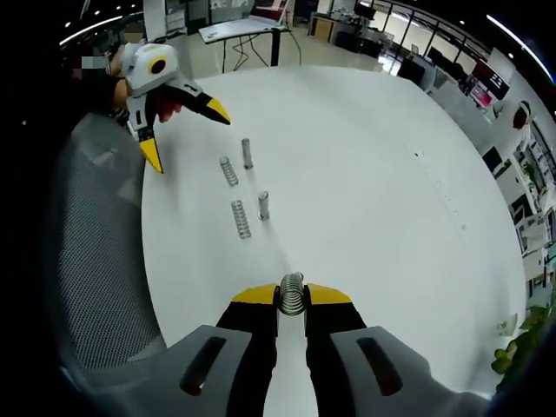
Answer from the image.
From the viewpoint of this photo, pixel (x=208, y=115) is 231 millimeters away.
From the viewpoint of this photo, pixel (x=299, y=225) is 252 millimeters away.
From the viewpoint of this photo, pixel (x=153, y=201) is 250 millimeters away.
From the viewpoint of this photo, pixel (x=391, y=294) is 210 millimeters away.
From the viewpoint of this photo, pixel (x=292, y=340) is 180 millimeters away.
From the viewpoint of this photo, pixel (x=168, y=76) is 169 millimeters away.
